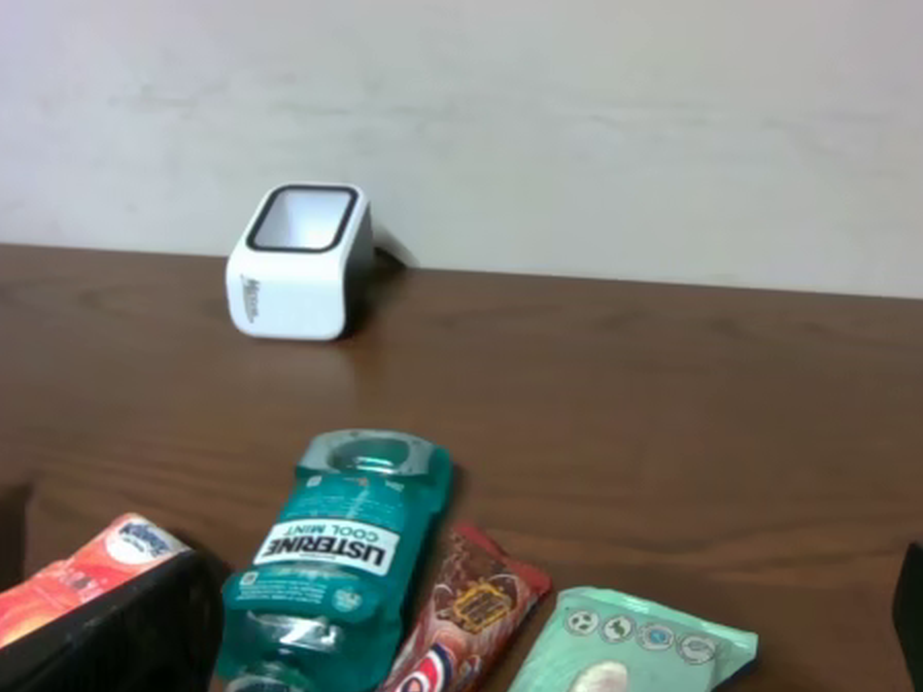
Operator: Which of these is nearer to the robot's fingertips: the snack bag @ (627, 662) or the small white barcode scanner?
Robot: The snack bag
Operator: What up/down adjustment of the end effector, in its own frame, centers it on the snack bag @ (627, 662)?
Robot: 0.119 m down
